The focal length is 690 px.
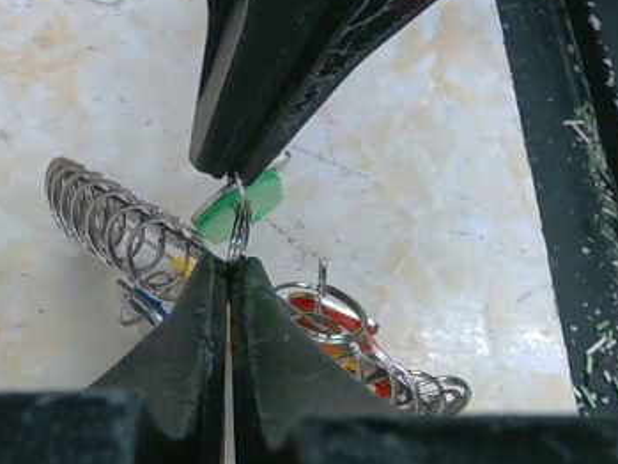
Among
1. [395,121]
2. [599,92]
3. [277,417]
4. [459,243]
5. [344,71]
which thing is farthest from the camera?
[599,92]

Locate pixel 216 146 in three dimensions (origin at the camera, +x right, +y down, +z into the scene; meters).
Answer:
(-0.017, -0.016, 0.124)

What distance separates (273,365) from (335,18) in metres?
0.05

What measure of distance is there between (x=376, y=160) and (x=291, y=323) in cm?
18.2

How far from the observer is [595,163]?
1.019 feet

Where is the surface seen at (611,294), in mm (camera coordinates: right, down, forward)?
(116, 24, 283)

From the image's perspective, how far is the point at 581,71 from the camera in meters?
0.33

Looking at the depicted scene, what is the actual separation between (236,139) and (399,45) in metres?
0.21

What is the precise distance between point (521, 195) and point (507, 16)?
113 mm

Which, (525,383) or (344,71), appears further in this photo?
(525,383)

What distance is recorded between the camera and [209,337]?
0.10 metres

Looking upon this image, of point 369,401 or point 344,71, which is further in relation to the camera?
point 344,71

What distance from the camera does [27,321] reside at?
0.24 meters

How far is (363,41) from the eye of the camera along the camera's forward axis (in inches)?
4.13

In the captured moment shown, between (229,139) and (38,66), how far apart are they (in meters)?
0.21

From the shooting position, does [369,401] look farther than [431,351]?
No

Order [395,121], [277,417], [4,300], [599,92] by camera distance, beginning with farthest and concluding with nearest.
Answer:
[599,92] > [395,121] > [4,300] > [277,417]

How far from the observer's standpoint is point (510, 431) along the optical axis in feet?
0.12

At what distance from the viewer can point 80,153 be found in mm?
274

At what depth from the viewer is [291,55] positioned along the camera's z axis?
0.11 metres

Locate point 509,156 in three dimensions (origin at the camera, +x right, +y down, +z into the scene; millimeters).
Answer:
(80, -31, 290)

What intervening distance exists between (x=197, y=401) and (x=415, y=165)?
8.64 inches

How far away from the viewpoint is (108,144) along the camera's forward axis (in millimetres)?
277
